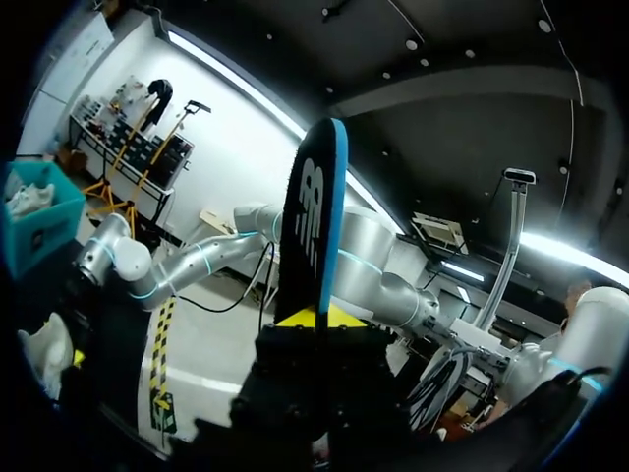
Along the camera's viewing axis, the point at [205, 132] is 239.8 centimetres out.
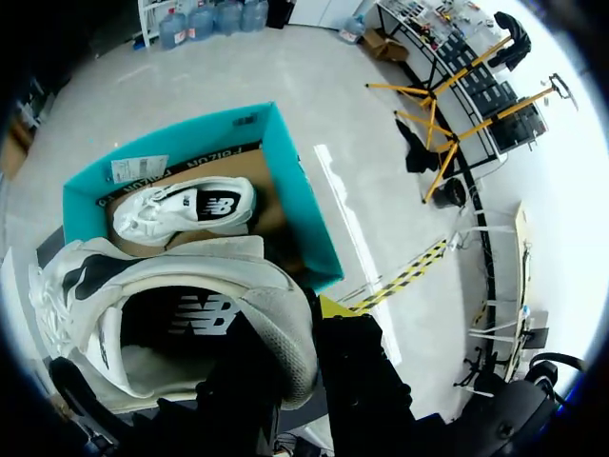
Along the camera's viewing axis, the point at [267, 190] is 39.3 centimetres out.
